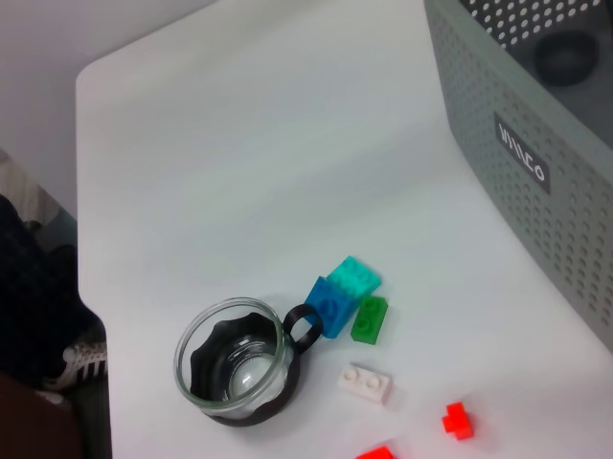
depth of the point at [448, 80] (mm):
398
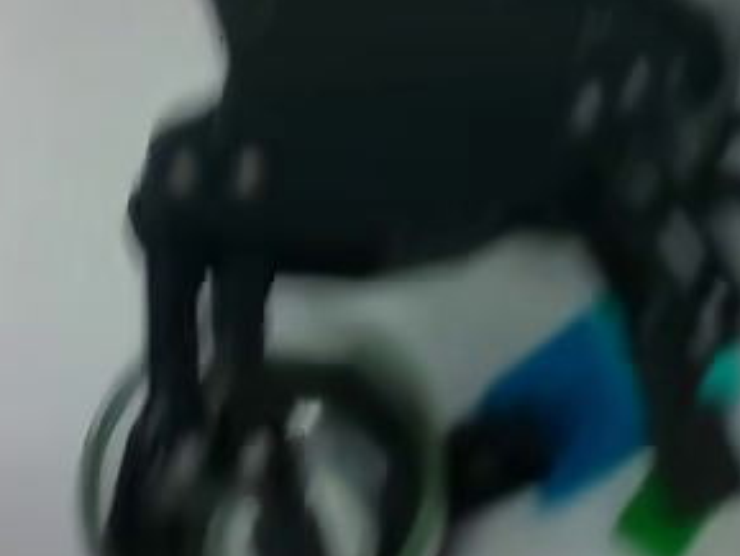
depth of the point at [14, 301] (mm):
389
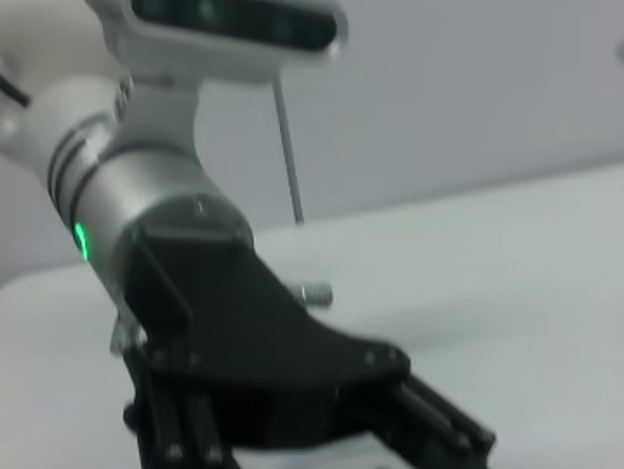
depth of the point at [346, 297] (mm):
694
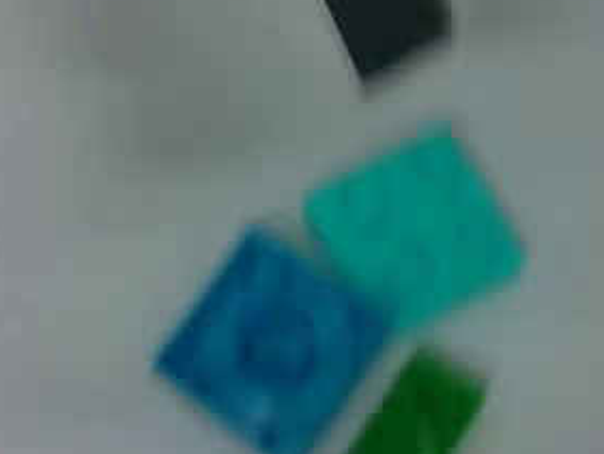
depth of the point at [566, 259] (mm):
246
